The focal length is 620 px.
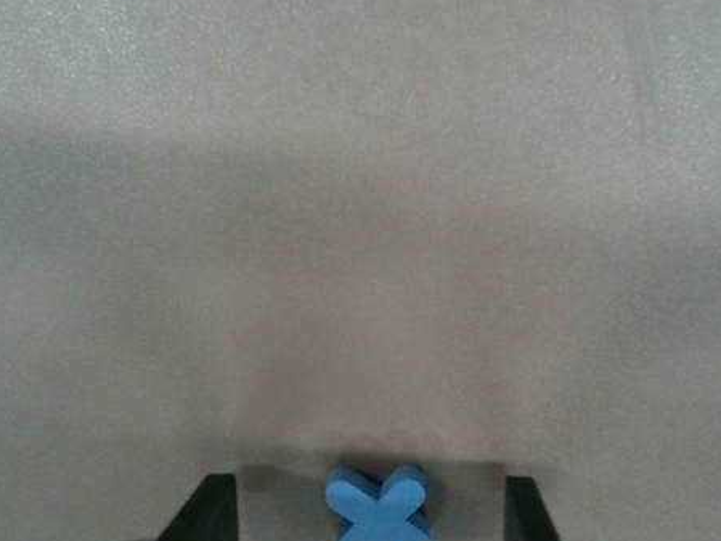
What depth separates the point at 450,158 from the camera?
0.140 m

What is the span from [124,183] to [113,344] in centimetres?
3.9

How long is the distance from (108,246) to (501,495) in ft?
0.373

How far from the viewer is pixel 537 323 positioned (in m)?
0.145

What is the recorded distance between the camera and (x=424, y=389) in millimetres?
151

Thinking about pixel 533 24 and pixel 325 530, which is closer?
pixel 533 24

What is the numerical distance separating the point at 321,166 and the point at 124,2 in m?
0.055

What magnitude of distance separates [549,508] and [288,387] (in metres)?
0.073

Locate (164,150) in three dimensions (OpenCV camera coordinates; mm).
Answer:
(-44, -27, 146)

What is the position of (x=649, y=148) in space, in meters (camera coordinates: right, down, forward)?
(0.065, -0.027, 0.136)

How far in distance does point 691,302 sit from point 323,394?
3.57 inches

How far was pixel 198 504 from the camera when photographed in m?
0.139

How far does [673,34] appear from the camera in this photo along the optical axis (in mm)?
131

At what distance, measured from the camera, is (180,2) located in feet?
0.457

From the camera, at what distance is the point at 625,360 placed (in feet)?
0.475

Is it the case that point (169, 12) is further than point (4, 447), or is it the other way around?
point (4, 447)

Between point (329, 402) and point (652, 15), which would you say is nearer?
point (652, 15)

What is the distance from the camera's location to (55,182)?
0.149m

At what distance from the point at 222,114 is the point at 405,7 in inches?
1.84

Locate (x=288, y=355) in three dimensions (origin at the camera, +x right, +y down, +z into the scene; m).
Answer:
(-0.017, 0.021, 0.152)

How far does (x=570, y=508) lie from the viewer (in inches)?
6.02
